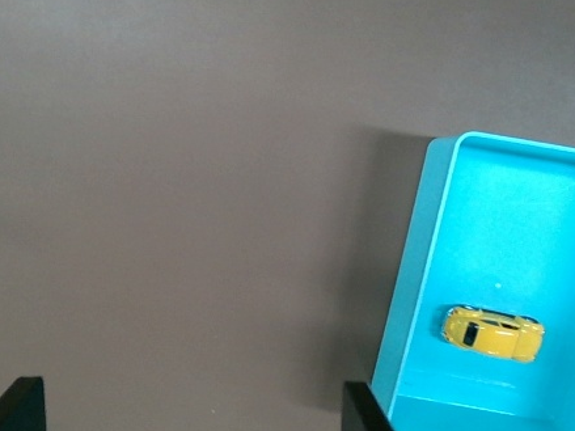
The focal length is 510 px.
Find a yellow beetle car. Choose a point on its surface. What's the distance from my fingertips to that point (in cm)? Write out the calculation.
Where the fingertips would meet: at (197, 392), depth ~ 16.4 cm
Yellow beetle car: at (503, 336), depth ~ 53.1 cm
Ahead = object depth - fingertip depth = 53.1 - 16.4 = 36.7 cm
Right of the fingertips ~ 29.8 cm
Down from the fingertips ~ 7.6 cm
Straight-line distance = sqrt(ahead**2 + right**2 + down**2) = sqrt(36.7**2 + 29.8**2 + 7.6**2) = 47.9 cm
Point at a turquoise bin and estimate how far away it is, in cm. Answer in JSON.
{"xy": [525, 228], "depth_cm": 55.1}
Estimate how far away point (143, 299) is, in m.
0.594
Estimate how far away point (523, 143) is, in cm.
43.2
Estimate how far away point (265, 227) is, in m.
0.570
